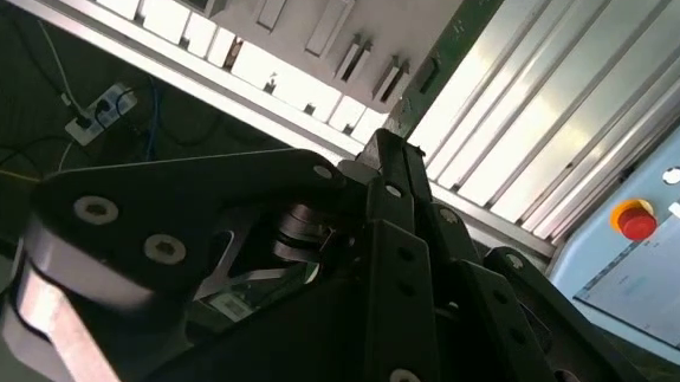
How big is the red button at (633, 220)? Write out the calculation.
Actual size ≈ 2.9 cm
Opposite edges: (624, 211), (648, 235)
Size in pixels = √((648 − 624)² + (235 − 211)²) = 34 px
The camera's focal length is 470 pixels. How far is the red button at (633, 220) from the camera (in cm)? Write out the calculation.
Distance from the camera = focal length × actual size / size in pixels = 470 × 2.9 / 34 = 40.1 cm
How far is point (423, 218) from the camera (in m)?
0.129
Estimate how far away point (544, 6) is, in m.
0.368
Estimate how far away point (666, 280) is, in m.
0.467
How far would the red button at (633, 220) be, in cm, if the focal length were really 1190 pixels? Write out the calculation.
Distance from the camera = focal length × actual size / size in pixels = 1190 × 2.9 / 34 = 101.5 cm
